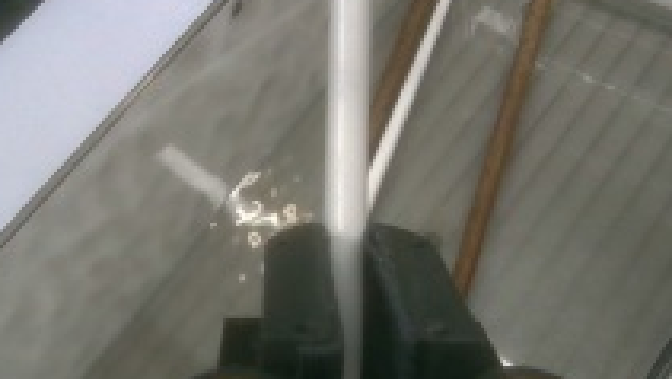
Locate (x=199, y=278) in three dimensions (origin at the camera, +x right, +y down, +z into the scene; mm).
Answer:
(-50, 33, 249)

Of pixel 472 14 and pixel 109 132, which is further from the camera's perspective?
pixel 472 14

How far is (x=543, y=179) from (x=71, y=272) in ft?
0.53

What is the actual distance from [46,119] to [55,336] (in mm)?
121

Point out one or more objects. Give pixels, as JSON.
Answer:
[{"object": "white chopstick", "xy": [348, 42]}]

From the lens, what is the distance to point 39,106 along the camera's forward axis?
0.31m

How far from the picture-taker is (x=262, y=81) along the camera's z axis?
246 mm

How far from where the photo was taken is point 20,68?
31.8 centimetres

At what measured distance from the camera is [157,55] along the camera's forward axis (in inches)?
12.17

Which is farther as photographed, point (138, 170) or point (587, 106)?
point (587, 106)

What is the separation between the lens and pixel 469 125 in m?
0.26

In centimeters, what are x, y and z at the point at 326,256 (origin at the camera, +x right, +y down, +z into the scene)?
(-0.1, 0.8, 8.5)

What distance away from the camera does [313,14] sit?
253 mm

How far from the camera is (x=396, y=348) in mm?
73

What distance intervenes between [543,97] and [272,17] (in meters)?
0.10

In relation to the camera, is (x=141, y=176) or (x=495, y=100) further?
(x=495, y=100)

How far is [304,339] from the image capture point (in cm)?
6.9

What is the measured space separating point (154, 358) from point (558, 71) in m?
0.18
